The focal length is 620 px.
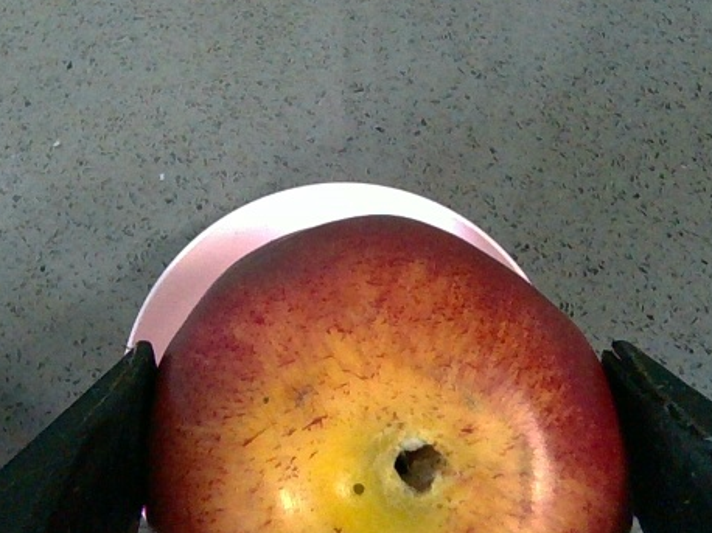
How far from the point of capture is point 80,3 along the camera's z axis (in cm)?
29.5

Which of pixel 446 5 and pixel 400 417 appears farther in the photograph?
pixel 446 5

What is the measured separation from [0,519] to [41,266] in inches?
7.43

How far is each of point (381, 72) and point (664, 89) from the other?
11.9cm

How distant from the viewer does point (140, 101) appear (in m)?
0.266

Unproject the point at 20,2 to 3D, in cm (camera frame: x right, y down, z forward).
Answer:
(-16.9, -13.4, 29.6)

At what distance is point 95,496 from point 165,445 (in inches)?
0.46

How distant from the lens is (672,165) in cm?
24.8

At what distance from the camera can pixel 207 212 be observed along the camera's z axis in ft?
0.788

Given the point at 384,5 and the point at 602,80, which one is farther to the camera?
the point at 384,5

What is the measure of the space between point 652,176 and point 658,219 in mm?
20

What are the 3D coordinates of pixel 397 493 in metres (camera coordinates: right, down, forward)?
(0.005, 0.027, 0.077)

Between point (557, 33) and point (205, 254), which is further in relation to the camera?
point (557, 33)

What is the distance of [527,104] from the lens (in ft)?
0.860

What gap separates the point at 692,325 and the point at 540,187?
0.072m

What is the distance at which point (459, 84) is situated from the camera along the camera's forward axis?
0.267m

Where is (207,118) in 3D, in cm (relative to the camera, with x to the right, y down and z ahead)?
(-6.4, -6.3, 26.0)

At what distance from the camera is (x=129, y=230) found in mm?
237

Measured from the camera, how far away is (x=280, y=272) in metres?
0.087

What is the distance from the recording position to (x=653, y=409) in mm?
87

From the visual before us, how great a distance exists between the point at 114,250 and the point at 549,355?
0.191 meters

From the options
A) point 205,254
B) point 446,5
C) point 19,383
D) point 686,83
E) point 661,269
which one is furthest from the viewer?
point 446,5

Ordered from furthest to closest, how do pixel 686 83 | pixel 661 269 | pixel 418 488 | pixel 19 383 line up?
pixel 686 83 → pixel 661 269 → pixel 19 383 → pixel 418 488
